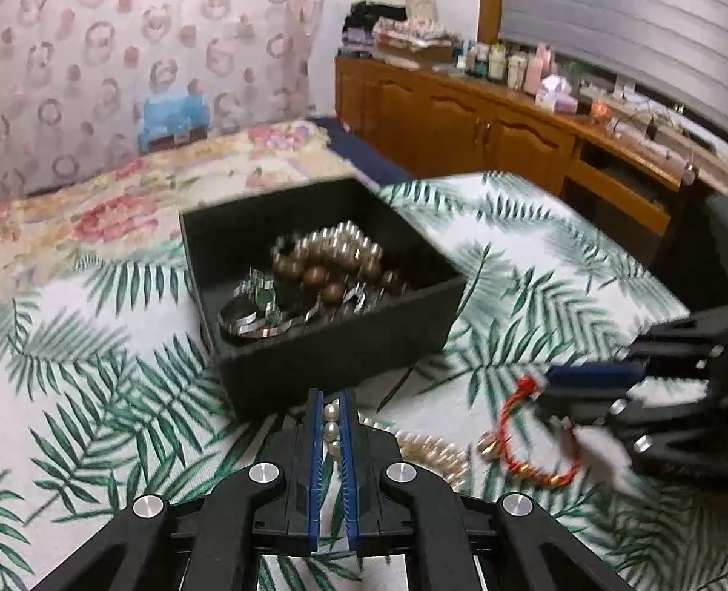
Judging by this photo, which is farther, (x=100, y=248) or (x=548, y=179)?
(x=548, y=179)

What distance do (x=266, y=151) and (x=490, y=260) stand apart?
42.80 inches

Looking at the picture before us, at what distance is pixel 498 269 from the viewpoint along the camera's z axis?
28.7 cm

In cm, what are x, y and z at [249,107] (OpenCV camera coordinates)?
(-60.7, -104.5, 179.9)

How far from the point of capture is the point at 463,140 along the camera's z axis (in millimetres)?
1420

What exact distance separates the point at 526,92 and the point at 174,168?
4.695ft

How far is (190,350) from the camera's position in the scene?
20.5cm

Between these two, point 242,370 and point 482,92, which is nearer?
point 242,370

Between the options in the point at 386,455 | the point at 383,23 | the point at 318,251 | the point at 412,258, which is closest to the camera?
the point at 386,455

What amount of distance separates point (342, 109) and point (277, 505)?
2.324 metres

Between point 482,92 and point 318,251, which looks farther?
point 482,92

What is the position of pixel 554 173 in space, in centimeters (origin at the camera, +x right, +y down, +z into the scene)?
(66.6, -42.2, 112.3)

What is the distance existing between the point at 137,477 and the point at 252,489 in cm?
12.7

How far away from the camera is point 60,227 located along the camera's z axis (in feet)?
2.663

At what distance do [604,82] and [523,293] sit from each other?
5.303 feet

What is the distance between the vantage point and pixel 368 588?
4.78 inches

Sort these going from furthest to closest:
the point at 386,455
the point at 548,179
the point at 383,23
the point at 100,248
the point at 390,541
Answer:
the point at 383,23 → the point at 548,179 → the point at 100,248 → the point at 386,455 → the point at 390,541

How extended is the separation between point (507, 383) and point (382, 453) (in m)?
0.147

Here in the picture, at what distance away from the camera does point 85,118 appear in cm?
132.1

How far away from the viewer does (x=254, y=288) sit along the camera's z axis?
22.3cm

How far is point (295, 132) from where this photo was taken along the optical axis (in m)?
1.296

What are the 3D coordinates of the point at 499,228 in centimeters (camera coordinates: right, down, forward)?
(12.9, -6.4, 33.4)

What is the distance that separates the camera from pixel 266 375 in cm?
15.5
